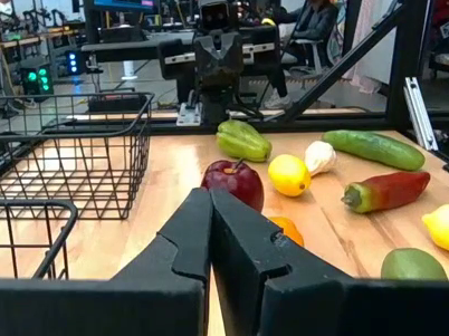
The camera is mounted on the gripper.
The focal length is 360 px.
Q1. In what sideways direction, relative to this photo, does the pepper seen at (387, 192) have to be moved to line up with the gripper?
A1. Left

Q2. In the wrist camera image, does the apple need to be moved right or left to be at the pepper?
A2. Right

